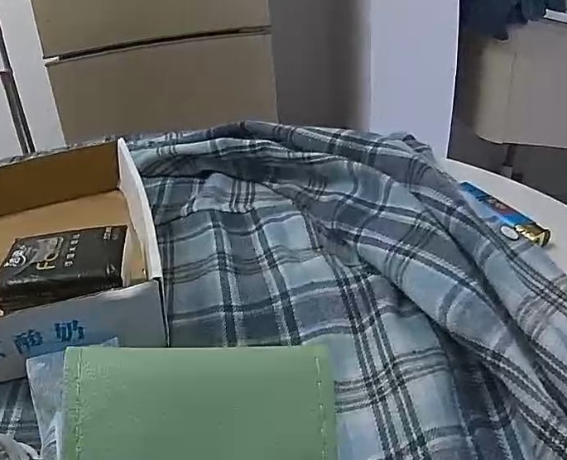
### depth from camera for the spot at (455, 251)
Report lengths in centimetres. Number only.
24.1

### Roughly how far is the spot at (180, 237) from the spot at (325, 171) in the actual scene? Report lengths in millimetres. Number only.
104

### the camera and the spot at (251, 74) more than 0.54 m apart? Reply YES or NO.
YES

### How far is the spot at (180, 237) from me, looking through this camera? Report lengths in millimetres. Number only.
309

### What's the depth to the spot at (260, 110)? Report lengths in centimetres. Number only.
119.8

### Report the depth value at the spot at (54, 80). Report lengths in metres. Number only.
1.077

